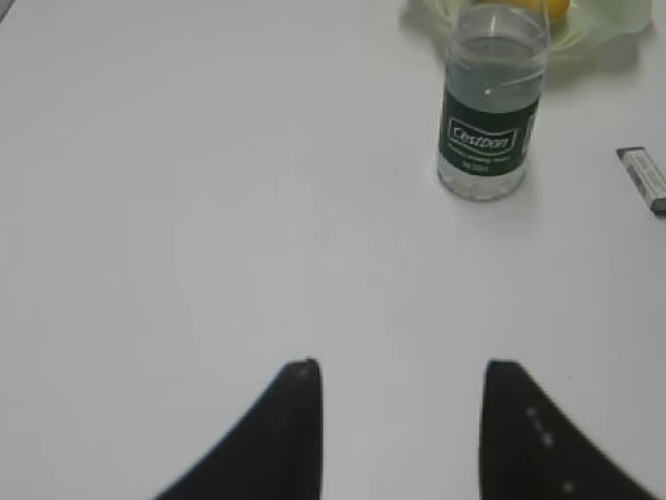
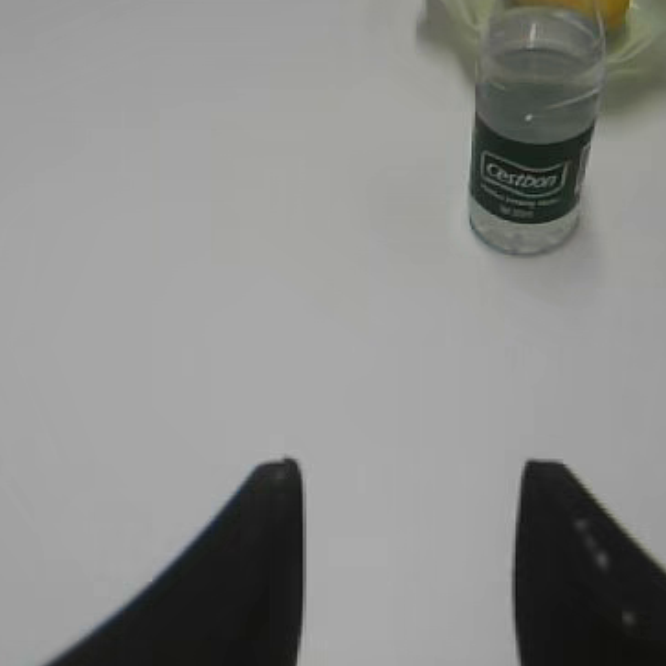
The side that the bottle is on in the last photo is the right.
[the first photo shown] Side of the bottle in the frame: right.
